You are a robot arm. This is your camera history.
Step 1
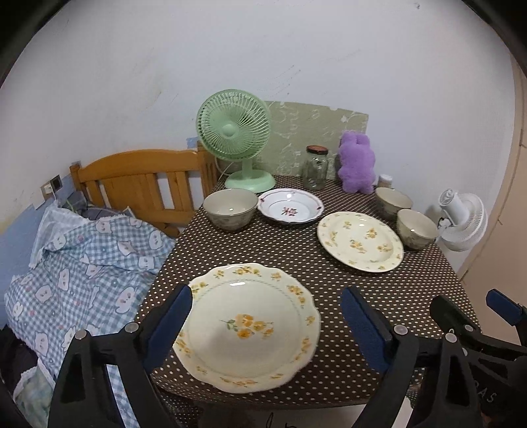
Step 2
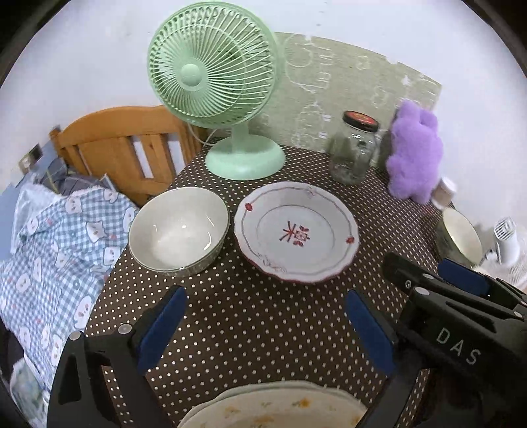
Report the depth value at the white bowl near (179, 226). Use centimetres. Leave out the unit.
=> 26.2
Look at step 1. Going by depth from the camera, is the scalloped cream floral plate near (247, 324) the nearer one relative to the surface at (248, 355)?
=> No
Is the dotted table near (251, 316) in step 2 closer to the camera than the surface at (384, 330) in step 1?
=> No
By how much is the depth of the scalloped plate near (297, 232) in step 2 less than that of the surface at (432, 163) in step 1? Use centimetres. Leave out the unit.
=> 33.7
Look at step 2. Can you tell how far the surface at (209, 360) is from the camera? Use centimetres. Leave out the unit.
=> 18.5
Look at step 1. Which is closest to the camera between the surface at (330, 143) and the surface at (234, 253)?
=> surface at (234, 253)
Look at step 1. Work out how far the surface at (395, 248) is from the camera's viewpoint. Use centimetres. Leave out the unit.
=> 38.2
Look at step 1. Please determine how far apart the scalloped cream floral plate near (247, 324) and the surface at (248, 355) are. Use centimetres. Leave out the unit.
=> 5.2
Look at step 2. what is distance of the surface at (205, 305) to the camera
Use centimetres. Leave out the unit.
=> 22.6
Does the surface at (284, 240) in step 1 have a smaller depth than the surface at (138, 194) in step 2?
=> Yes
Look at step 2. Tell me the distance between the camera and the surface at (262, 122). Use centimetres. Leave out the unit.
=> 44.2
